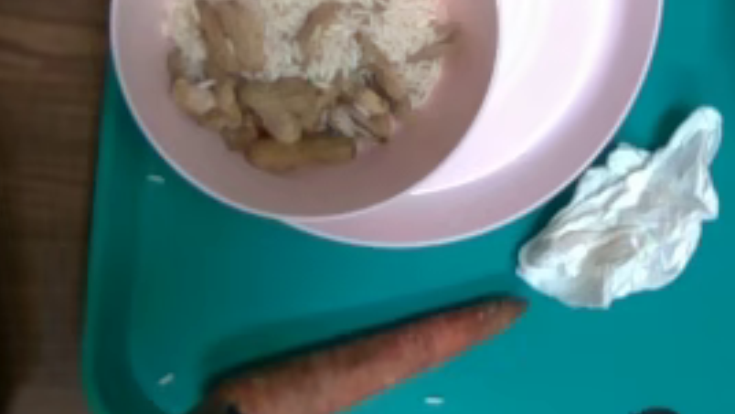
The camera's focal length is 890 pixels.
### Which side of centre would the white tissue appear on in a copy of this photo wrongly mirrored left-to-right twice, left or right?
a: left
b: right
b

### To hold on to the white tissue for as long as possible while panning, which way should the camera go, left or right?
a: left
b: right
b

